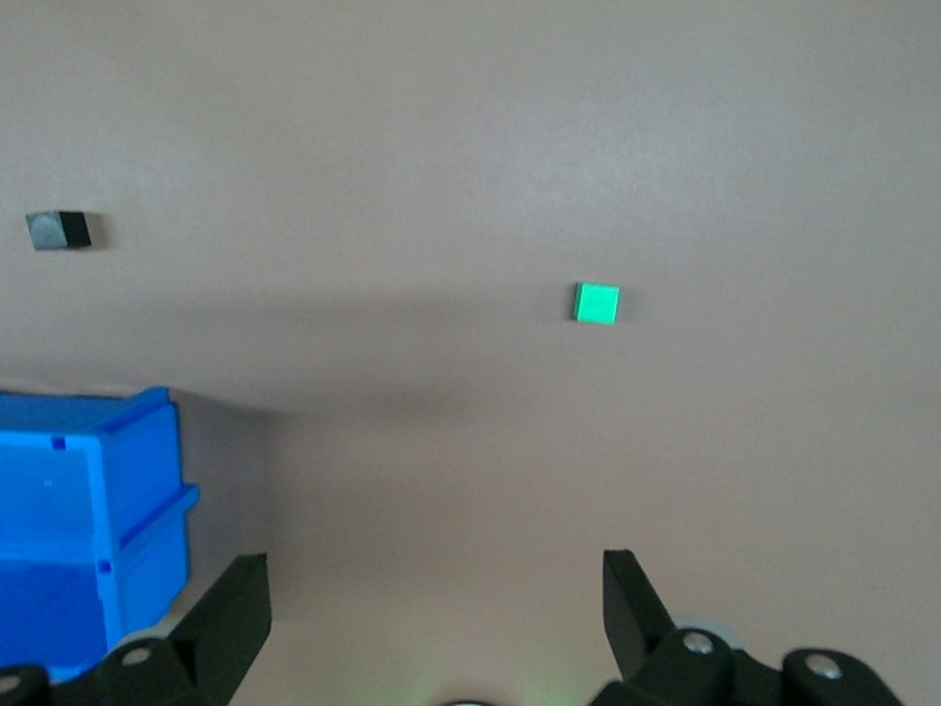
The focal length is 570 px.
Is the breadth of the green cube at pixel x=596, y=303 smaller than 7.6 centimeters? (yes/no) Yes.
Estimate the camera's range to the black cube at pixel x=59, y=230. Roughly 54.4 centimeters.
